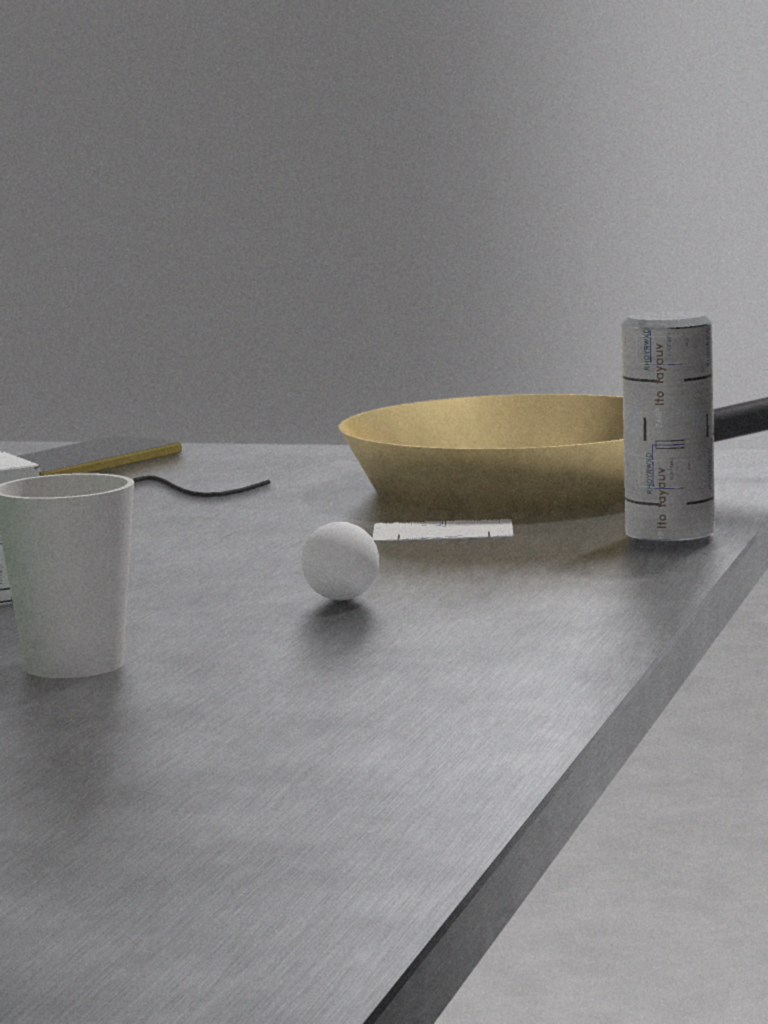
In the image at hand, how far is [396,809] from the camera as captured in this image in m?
1.02

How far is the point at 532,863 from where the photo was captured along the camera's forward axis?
3.296 ft

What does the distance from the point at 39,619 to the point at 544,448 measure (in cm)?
45.7

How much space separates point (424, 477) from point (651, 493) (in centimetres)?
18.9

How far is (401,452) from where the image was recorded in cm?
163.8

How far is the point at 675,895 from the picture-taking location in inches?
119.79

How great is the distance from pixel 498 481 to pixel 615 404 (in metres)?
0.21

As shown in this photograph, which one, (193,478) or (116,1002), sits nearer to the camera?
(116,1002)

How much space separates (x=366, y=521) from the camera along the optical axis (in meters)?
1.62

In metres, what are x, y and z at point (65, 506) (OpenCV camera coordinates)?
(-0.153, -0.003, 1.229)

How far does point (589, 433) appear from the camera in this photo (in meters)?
1.81

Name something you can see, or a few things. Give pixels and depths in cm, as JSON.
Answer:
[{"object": "cup", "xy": [68, 569], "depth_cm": 123.8}, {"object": "ball", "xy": [340, 561], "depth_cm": 137.9}]

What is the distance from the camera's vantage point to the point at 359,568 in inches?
54.41

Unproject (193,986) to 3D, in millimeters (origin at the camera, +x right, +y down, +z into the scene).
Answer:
(-62, 155, 839)

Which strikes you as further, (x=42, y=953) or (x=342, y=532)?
(x=342, y=532)

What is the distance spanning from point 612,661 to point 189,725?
218 mm

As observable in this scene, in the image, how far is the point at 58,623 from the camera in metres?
1.25
